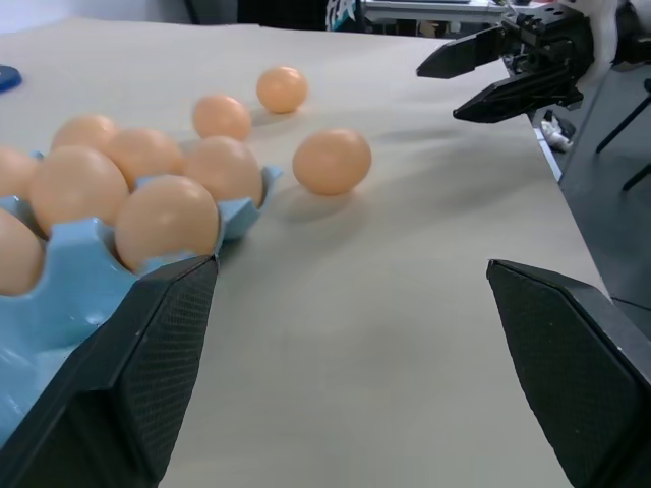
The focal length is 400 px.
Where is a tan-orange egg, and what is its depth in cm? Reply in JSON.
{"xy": [168, 218], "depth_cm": 16.1}
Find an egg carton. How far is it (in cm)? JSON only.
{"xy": [82, 285], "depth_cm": 15.9}
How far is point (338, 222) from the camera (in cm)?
24.5
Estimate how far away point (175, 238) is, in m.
0.16
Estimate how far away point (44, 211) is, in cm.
17.2
